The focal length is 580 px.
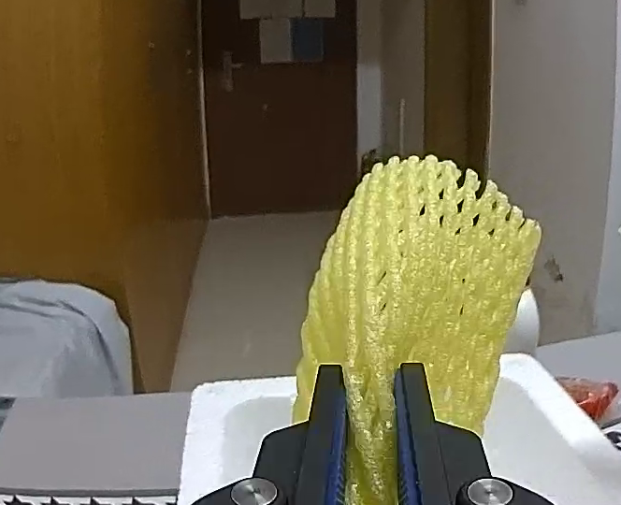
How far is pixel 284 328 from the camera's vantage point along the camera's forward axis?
7.886ft

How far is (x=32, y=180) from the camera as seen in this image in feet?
4.353

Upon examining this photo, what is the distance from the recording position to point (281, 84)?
12.400ft

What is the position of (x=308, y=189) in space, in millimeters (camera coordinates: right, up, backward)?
(-18, 439, -4023)

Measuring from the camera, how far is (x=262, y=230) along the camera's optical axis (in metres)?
3.699

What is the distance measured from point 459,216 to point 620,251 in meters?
1.533

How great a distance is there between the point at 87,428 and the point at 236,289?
231.1cm

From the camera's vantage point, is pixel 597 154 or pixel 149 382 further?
pixel 149 382

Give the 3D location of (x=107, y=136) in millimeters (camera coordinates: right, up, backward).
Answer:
(-505, 281, -1342)

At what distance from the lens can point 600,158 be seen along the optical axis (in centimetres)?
140.2

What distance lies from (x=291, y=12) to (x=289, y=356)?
2.469 metres

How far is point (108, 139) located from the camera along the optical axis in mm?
1340

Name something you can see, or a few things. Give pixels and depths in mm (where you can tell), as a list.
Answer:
- yellow foam net sleeve [421,274]
- white foam box [561,442]: 224 mm

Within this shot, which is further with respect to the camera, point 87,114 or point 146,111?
point 146,111

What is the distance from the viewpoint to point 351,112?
388.5 centimetres

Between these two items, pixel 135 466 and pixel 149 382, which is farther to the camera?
pixel 149 382

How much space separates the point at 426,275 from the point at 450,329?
0.048ft

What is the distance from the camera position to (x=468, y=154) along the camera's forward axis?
269.6 centimetres
